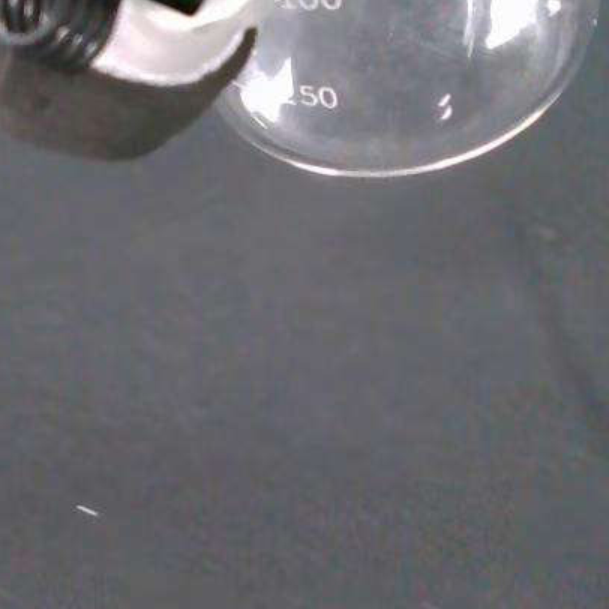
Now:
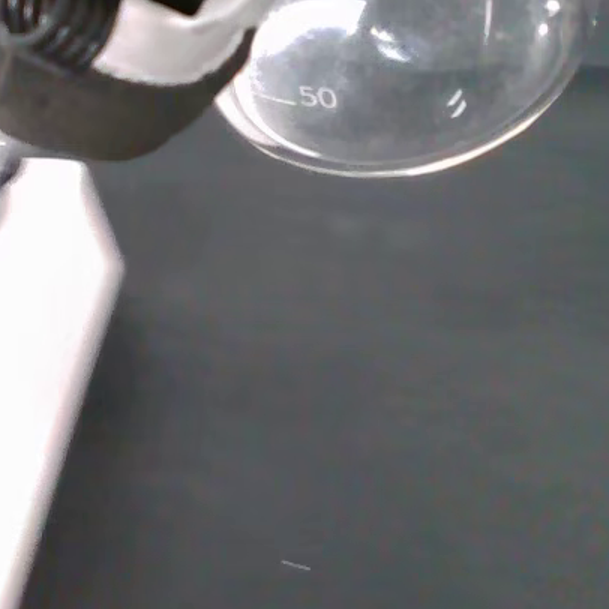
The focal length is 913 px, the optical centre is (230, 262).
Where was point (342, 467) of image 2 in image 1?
out of view
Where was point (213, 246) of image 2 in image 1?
out of view
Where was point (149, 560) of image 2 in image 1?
out of view
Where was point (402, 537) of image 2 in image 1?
out of view
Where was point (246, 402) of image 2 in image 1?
out of view
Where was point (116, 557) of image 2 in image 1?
out of view
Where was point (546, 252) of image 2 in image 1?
out of view
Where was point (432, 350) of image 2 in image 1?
out of view
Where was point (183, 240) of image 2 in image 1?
out of view
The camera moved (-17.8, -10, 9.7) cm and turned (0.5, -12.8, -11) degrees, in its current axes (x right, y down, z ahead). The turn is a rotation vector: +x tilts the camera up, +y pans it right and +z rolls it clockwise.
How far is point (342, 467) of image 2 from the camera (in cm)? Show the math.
Match in image 1: out of view, so can't triangulate
Depth by eye ≈ 25.3 cm
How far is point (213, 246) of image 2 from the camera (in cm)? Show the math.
Match in image 1: out of view, so can't triangulate
Depth by eye ≈ 31.0 cm
